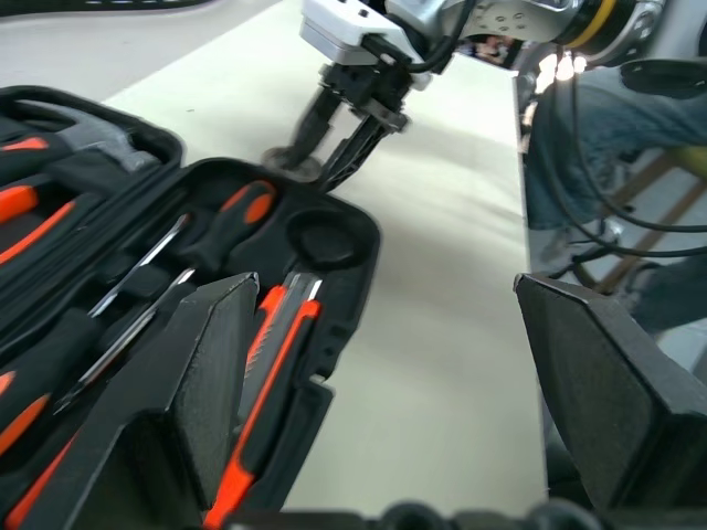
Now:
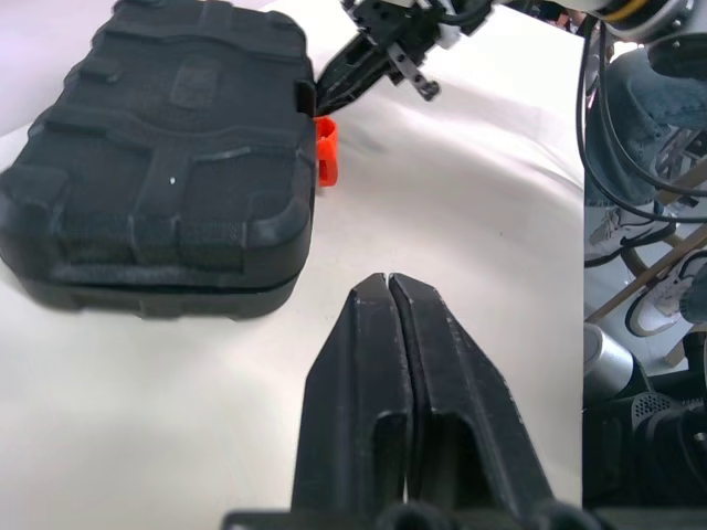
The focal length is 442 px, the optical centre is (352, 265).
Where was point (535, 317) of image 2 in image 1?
[491, 429]
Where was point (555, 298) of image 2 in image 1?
[511, 399]
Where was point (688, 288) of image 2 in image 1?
[637, 303]
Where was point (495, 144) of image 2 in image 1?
[434, 210]
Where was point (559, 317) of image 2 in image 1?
[518, 422]
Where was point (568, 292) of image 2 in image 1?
[525, 387]
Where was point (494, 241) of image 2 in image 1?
[439, 336]
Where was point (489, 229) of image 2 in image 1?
[433, 321]
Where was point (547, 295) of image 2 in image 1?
[503, 396]
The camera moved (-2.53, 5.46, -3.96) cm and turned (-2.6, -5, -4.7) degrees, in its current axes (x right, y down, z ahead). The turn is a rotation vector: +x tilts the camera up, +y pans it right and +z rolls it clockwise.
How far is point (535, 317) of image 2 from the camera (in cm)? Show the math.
Match in image 1: (491, 429)
Lens distortion: small
Corrected for the turn = (491, 429) rotated by (2.6, 5, 4.7) degrees = (518, 424)
Parallax in y = 424 − 317 = 107 px
Pixels from centre = 424 − 265 = 159 px
Depth = (focal length × move down − pixels from centre × move ahead) ÷ parallax = (442 × 5.46 − 159 × (-3.96)) ÷ 107 = (2413.32 − (-629.64)) ÷ 107 = 3042.96 ÷ 107 = 28.4 cm
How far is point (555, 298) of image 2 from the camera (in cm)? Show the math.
Match in image 1: (511, 399)
Lens distortion: small
Corrected for the turn = (511, 399) rotated by (2.6, 5, 4.7) degrees = (542, 396)
Parallax in y = 396 − 298 = 98 px
Pixels from centre = 396 − 265 = 131 px
Depth = (focal length × move down − pixels from centre × move ahead) ÷ parallax = (442 × 5.46 − 131 × (-3.96)) ÷ 98 = (2413.32 − (-518.76)) ÷ 98 = 2932.08 ÷ 98 = 29.9 cm
